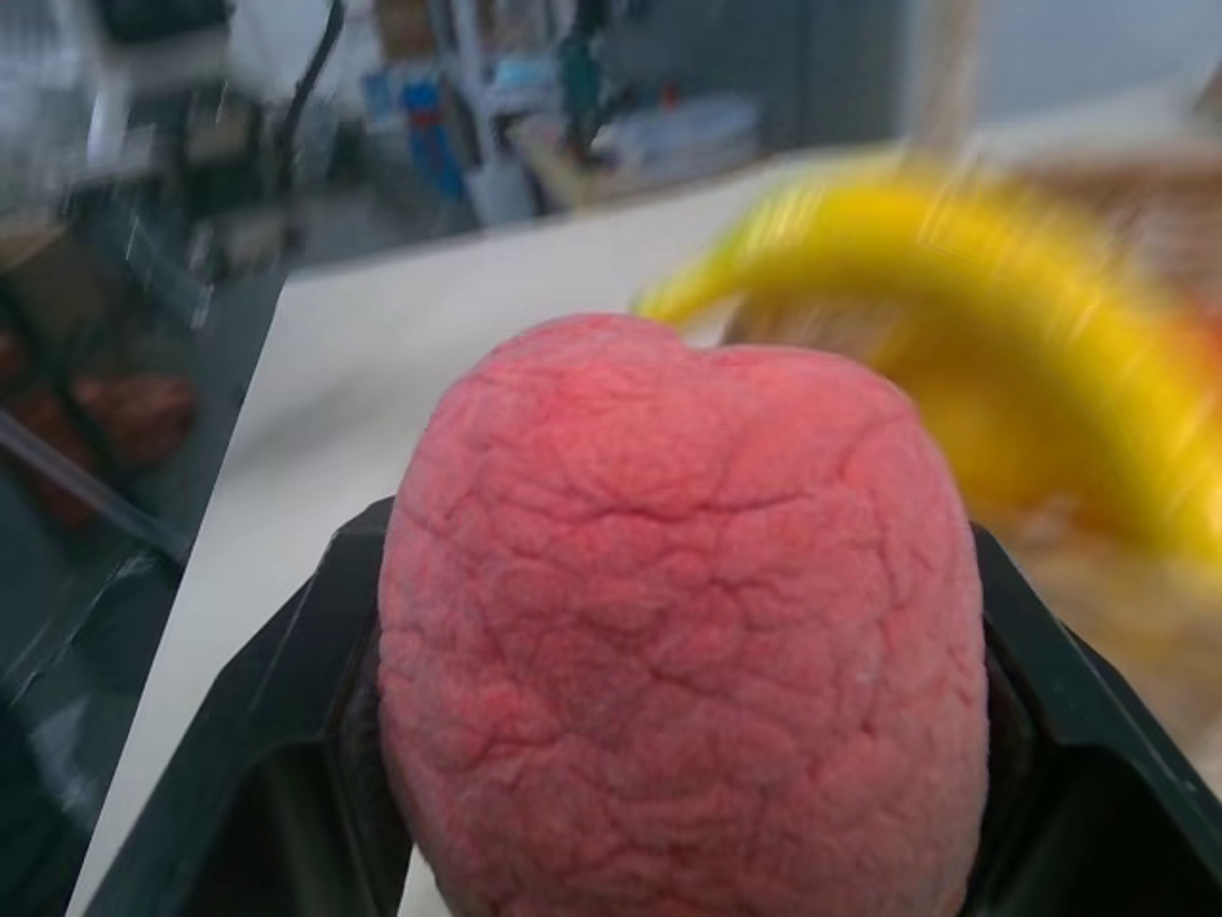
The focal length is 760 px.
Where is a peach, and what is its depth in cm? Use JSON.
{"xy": [678, 633], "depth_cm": 5.2}
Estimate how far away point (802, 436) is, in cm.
5.7
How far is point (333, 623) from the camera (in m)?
0.065
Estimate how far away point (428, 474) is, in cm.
6.1
